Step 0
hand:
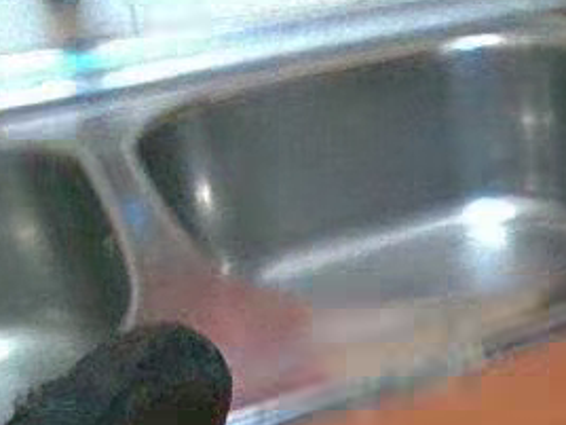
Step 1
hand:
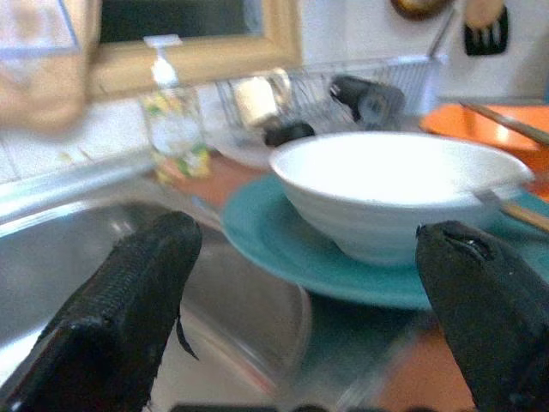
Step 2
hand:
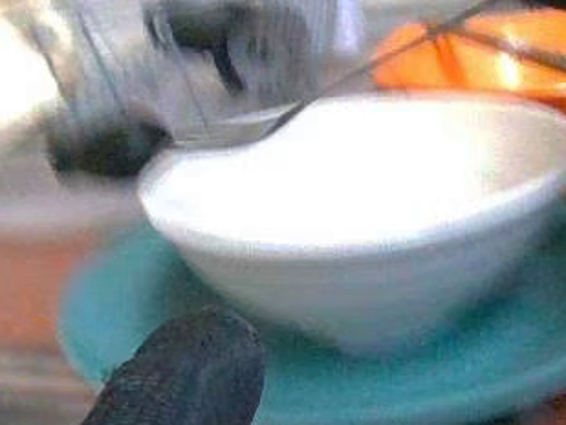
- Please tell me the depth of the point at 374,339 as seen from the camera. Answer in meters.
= 0.236
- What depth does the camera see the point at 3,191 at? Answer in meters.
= 0.502
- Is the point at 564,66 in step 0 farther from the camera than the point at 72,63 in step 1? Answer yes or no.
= Yes
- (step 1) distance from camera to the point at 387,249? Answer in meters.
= 0.207
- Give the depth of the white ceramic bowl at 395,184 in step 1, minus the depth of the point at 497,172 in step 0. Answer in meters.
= -0.369
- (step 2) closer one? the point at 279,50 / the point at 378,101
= point at 378,101
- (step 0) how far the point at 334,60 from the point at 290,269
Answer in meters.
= 0.156
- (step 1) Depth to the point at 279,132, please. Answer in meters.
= 0.453
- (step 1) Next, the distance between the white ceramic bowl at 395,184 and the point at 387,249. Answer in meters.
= 0.107
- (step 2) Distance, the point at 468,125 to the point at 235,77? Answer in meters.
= 0.286
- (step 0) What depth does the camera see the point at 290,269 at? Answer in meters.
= 0.632
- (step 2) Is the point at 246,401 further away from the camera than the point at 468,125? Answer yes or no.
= No
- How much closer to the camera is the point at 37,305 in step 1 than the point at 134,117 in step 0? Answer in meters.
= 0.173
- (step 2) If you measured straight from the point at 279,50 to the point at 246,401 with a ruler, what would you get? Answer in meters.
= 0.507
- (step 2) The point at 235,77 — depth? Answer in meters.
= 0.568
